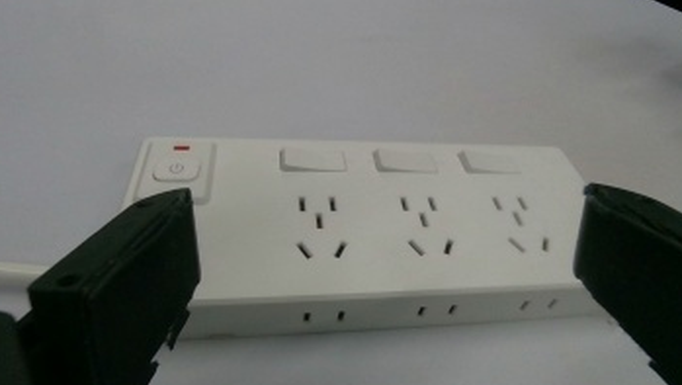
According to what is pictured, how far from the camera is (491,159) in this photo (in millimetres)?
212

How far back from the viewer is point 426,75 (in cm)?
31.1

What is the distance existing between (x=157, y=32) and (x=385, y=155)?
0.214m

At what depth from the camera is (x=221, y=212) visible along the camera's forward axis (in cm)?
16.8

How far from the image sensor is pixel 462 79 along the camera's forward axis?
0.315 metres

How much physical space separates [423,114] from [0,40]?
0.929 ft

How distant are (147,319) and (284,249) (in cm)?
8.8

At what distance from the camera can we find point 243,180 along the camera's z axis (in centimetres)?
18.1

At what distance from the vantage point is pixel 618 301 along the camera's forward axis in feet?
0.268

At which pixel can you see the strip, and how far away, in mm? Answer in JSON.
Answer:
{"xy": [368, 229], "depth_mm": 171}

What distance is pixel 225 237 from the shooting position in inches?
6.30

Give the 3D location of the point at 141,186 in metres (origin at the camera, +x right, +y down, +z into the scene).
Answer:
(-0.080, -0.002, 0.170)

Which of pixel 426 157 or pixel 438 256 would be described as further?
pixel 426 157

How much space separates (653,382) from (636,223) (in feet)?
0.431

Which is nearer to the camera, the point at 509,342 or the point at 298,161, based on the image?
the point at 509,342

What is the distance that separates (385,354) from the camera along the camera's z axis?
16.1cm

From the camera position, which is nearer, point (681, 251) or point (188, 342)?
point (681, 251)

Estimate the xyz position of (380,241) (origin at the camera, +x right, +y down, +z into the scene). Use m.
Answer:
(0.015, 0.019, 0.168)
